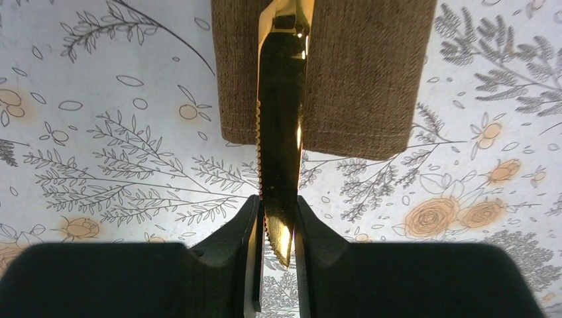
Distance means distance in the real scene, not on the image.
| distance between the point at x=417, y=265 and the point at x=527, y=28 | 16.6 centimeters |
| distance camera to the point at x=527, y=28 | 13.7 centimeters |
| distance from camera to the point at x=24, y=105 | 13.0 centimeters |
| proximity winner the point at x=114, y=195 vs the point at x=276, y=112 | the point at x=276, y=112 |
